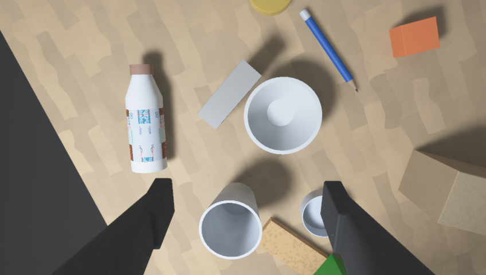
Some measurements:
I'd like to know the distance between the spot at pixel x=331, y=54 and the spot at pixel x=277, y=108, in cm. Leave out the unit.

10.0

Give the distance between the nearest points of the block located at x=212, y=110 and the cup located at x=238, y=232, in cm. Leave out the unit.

8.3

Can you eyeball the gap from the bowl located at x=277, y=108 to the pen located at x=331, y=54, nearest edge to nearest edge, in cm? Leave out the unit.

6.1

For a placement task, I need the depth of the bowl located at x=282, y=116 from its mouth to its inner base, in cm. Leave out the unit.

4.4

